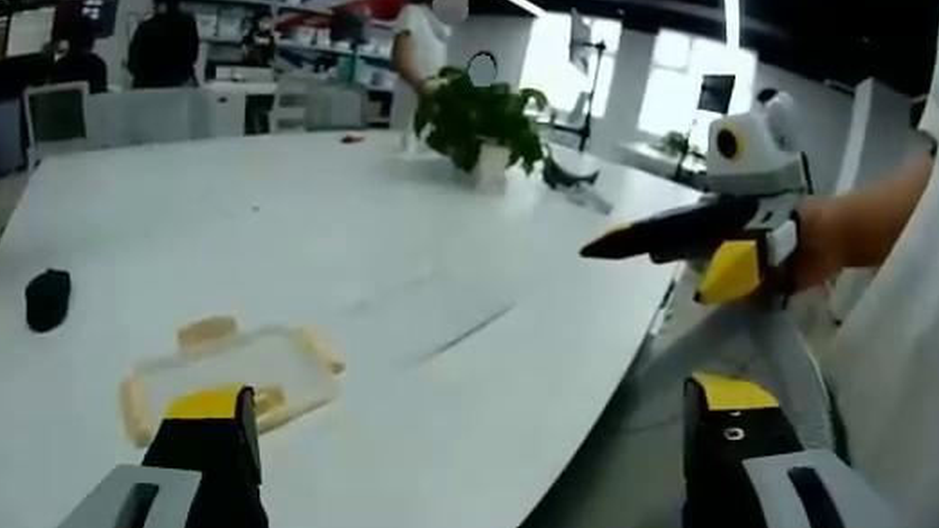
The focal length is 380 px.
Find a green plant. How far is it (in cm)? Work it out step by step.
Location: (464, 114)
Edges: (419, 107), (539, 141)
Span in pixels = √((539 - 419)² + (141 - 107)²) = 125 px
True span ≈ 31.1 cm
Depth = focal length · true span / span in pixels = 380 · 31.1 / 125 = 94.5 cm
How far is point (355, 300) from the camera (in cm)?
41.8
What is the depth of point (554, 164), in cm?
112.1
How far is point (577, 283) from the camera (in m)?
0.564
